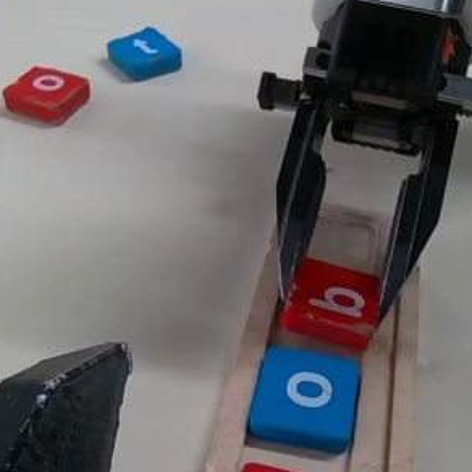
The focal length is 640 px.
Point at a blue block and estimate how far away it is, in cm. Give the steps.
Pixel: (306, 395)
Endpoints: (256, 389), (354, 409)
Size in pixels = sqrt((354 - 256)**2 + (409 - 389)**2) = 100 px
True size ~ 3.1 cm
Distance from the camera = focal length * true size / size in pixels = 640 * 3.1 / 100 = 19.8 cm
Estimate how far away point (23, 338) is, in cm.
21.5
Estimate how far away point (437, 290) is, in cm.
24.8
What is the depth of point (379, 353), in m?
0.220
